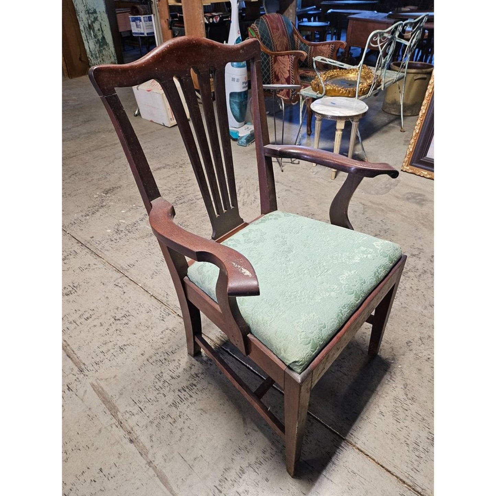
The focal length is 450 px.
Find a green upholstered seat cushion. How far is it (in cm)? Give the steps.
Pixel: (302, 280)
Endpoints: (216, 300), (400, 255)
Size in the image = sqrt((400 - 216)^2 + (300 - 255)^2) = 189 px
Physical size ≈ 48.0 cm
Distance from the camera = focal length * physical size / size in the image = 450 * 48.0 / 189 = 114.3 cm
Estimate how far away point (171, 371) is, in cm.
140.3
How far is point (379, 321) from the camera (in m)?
1.339
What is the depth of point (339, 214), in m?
1.302
